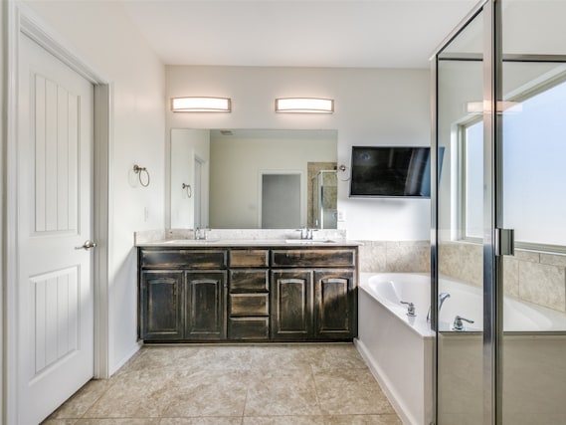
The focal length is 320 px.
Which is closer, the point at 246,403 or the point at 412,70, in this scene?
the point at 246,403

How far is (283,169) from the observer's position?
3.19 m

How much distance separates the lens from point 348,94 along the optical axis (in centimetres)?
321

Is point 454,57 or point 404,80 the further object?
point 404,80

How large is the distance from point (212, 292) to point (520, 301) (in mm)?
2087

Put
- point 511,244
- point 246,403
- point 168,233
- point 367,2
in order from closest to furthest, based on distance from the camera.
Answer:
point 511,244, point 246,403, point 367,2, point 168,233

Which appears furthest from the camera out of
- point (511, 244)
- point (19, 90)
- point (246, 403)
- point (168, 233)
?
point (168, 233)

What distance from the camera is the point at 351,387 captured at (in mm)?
2033

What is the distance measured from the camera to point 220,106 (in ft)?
10.3

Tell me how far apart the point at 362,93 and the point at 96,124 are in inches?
93.6

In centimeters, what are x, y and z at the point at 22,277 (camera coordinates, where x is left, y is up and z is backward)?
(123, -30, -152)

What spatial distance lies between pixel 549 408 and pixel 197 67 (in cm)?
342

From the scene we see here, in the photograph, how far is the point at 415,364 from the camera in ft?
5.26

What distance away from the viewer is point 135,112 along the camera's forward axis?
2531mm

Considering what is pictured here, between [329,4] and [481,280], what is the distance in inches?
79.6

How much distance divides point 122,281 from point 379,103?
280 cm

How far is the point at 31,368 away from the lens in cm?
159

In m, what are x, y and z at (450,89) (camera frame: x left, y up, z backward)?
(-0.81, 0.60, -1.57)

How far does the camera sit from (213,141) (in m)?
3.23

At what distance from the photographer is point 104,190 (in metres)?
2.11

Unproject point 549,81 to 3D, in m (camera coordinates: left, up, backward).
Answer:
(-0.98, 0.48, -1.18)

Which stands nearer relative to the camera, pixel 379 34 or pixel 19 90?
pixel 19 90

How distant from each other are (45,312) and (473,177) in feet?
7.12
